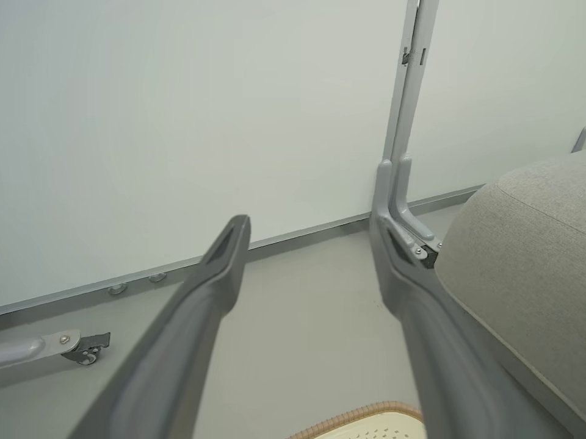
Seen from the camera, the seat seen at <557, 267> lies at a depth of 383 millimetres.
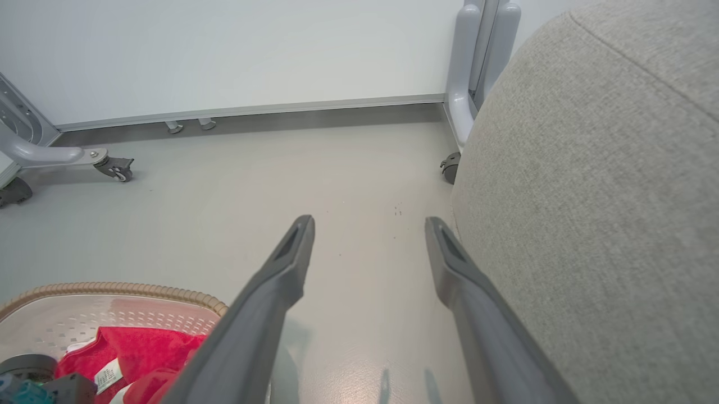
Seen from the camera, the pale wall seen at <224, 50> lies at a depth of 512 millimetres.
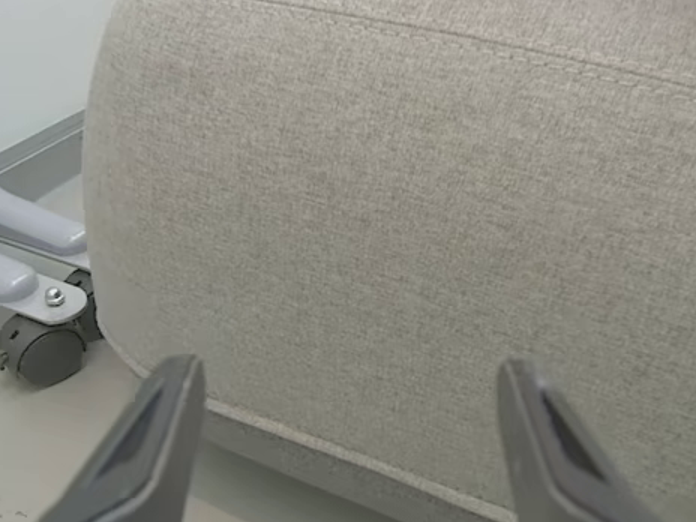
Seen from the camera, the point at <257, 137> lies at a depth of 317 millimetres.
